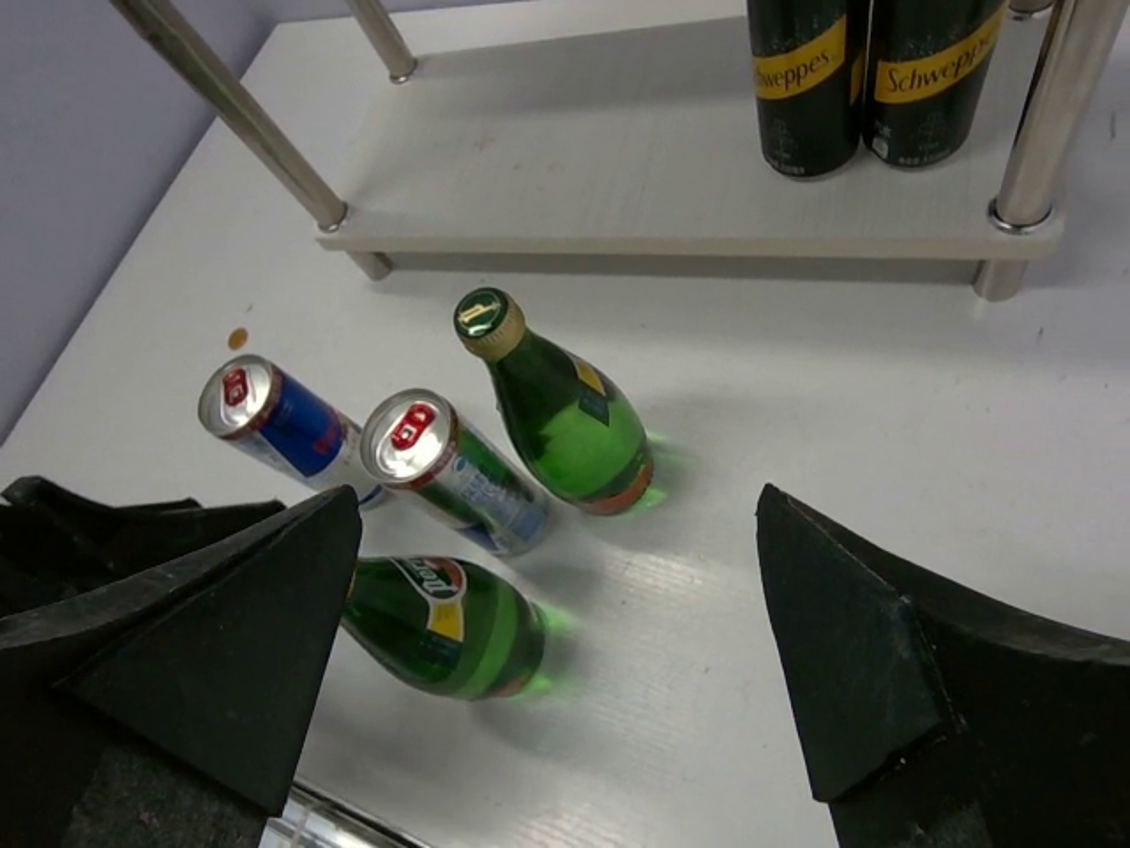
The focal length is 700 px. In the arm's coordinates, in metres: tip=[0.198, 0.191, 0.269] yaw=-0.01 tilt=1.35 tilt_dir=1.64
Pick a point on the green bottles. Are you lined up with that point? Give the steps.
Green bottles: pixel (442, 622)
Where the gripper would land if lowered vertically: (741, 663)
Gap right in the image ≈ -0.112 m
Gap up in the image ≈ 0.007 m
Image right, in the arm's axes = (cos(yaw), sin(yaw)) = (cos(-0.01), sin(-0.01)) = (1.000, -0.010)
Image up, in the arm's axes = (-sin(yaw), cos(yaw)) = (0.010, 1.000)
Move = gap right × image right + gap up × image up = -0.112 × (1.000, -0.010) + 0.007 × (0.010, 1.000) = (-0.112, 0.008) m
Target = tip + move = (0.198, 0.191) + (-0.112, 0.008) = (0.086, 0.199) m
Length of the move = √((-0.112)² + 0.008²) = 0.112 m
Lined up (within 0.02 m)? 0.112 ≥ 0.02, so no
